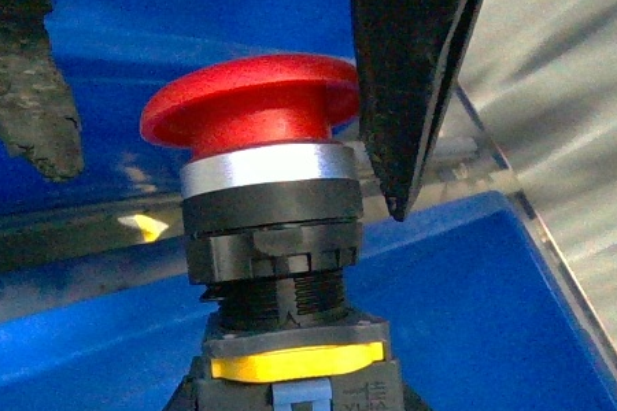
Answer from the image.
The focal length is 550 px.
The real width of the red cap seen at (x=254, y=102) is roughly 1.2 cm.
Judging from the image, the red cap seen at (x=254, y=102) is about 3.4 cm long.
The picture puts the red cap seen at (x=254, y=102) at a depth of 8.0 cm.
